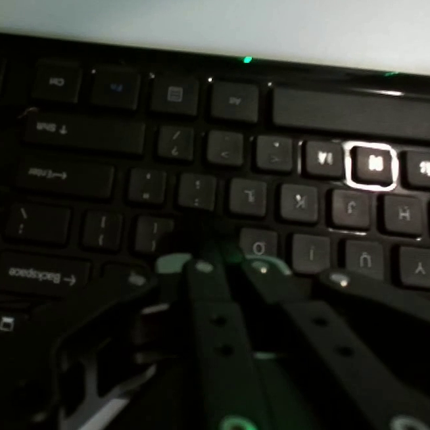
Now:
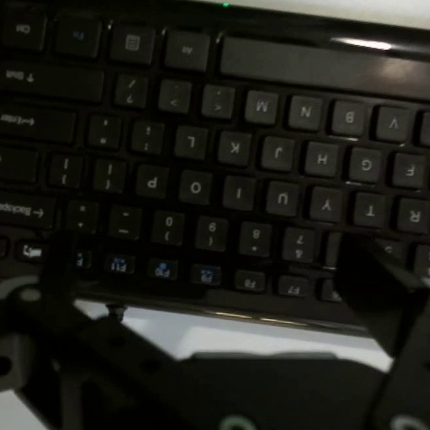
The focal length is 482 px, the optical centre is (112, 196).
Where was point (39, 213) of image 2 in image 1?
[71, 280]
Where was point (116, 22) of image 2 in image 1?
[156, 74]
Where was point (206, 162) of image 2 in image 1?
[267, 219]
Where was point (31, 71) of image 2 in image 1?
[64, 123]
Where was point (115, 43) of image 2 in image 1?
[156, 95]
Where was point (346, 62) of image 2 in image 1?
[409, 111]
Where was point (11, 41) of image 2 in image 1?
[43, 94]
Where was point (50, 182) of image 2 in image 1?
[84, 243]
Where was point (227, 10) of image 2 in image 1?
[273, 64]
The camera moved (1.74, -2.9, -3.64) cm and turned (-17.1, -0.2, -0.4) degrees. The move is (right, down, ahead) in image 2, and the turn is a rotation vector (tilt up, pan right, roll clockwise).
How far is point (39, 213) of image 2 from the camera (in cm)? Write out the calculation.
Match in image 1: (71, 280)
Lens distortion: small
Without the rotation = (71, 280) rotated by (17.1, 0.2, 0.4) degrees = (73, 135)
Disparity in y = 135 − 213 = -78 px
Pixels from centre = 135 − 196 = -61 px
Depth = (focal length × move down − pixels from centre × move ahead) / disparity = (482 × (-2.9) − (-61) × (-3.64)) / (-78) = (-1397.8 − 222.04) / (-78) = -1619.84 / (-78) = 20.8 cm
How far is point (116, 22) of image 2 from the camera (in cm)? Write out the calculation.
Match in image 1: (156, 74)
Lens distortion: small
Without the rotation = (156, 74) rotated by (17.1, 0.2, 0.4) degrees = (165, -97)
Disparity in y = -97 − 22 = -119 px
Pixels from centre = -97 − 196 = -293 px
Depth = (focal length × move down − pixels from centre × move ahead) / disparity = (482 × (-2.9) − (-293) × (-3.64)) / (-119) = (-1397.8 − 1066.52) / (-119) = -2464.32 / (-119) = 20.7 cm
